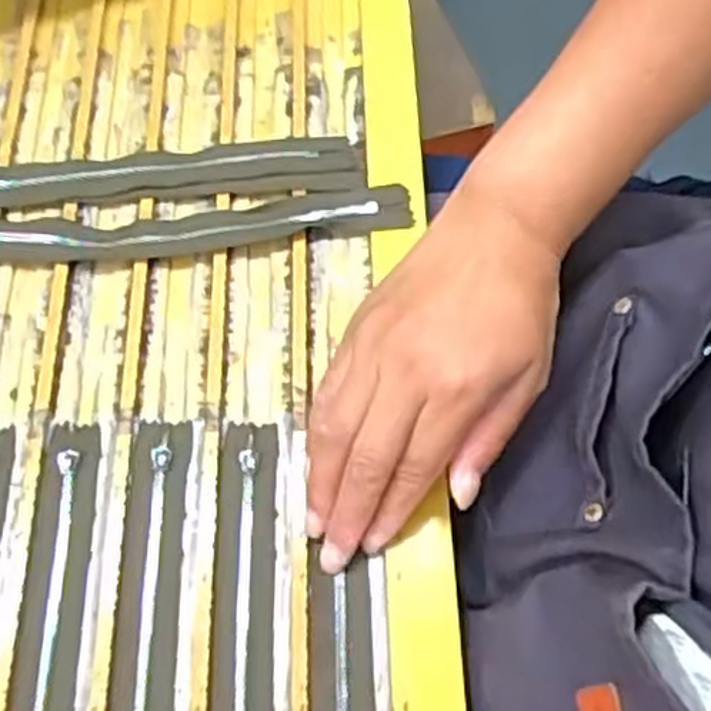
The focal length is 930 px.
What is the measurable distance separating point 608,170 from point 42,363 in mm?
281

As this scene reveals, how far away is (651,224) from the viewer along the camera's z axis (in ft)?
1.47

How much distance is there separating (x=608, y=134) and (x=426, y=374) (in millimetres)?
126

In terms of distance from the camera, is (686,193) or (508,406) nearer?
(508,406)

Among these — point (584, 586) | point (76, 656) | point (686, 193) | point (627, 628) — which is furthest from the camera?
point (686, 193)

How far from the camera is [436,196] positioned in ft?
1.69

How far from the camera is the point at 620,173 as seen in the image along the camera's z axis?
15.74 inches

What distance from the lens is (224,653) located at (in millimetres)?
394

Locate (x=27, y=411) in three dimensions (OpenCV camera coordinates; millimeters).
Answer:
(-158, 27, 444)

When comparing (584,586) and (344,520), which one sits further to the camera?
(344,520)

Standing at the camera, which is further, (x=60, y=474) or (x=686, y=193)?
(x=686, y=193)

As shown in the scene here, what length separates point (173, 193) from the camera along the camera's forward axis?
1.637 ft

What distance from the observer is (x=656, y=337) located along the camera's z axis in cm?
38.5

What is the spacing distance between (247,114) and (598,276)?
0.22 meters

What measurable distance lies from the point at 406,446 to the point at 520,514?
0.205 feet

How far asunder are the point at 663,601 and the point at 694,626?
0.040 ft

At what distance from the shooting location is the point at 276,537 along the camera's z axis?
41.7cm

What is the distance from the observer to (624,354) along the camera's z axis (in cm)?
39.6

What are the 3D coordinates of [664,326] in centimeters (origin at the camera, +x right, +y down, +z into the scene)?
(12.5, -1.2, 38.4)

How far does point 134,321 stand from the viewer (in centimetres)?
46.8

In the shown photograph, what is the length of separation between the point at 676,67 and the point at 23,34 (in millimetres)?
385

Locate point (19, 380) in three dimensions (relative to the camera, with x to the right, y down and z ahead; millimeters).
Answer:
(-165, 12, 452)

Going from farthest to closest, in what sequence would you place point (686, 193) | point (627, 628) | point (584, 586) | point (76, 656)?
point (686, 193)
point (76, 656)
point (584, 586)
point (627, 628)
